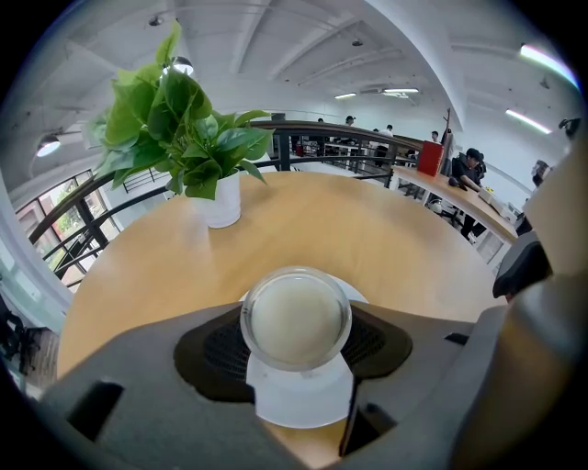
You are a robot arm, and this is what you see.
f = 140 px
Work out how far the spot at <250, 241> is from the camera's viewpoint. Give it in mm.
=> 227mm
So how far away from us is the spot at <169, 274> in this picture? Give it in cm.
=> 16.7cm
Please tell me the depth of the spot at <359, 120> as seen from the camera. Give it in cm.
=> 456.2cm
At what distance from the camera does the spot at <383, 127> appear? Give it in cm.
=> 414.2cm
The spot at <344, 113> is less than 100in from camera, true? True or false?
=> false
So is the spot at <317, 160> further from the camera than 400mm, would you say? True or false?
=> true
